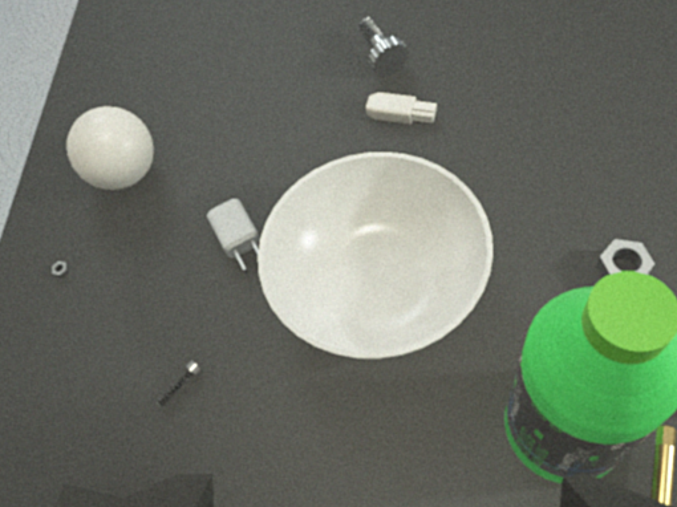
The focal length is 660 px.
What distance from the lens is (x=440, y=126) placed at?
1.535 ft

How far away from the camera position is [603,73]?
471mm

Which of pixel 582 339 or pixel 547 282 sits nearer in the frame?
pixel 582 339

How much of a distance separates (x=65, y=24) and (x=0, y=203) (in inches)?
23.55

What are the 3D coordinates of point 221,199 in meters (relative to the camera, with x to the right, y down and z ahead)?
(-0.082, -0.038, 0.463)

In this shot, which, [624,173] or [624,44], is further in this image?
[624,44]

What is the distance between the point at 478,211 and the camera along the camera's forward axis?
382 millimetres

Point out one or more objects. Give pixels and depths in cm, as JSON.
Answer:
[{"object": "bottle", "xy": [595, 376], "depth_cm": 24.3}, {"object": "charger", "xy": [234, 228], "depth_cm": 43.0}, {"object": "bolt", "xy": [181, 382], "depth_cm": 39.5}, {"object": "plug", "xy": [398, 109], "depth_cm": 46.5}, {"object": "nut", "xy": [624, 252], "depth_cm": 39.5}, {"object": "ball", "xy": [110, 147], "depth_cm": 43.6}]

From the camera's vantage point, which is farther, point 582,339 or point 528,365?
point 528,365

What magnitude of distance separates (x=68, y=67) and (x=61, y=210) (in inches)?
5.73

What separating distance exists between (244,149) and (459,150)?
0.154 metres

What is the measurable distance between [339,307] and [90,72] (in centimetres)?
30.5

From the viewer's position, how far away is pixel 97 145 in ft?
1.424

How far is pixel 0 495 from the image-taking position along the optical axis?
1.256ft

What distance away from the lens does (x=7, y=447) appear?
39.6 cm

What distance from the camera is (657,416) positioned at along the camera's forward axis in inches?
9.86

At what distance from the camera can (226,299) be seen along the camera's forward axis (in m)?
0.425

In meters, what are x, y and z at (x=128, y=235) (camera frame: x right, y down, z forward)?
(-0.146, -0.012, 0.460)
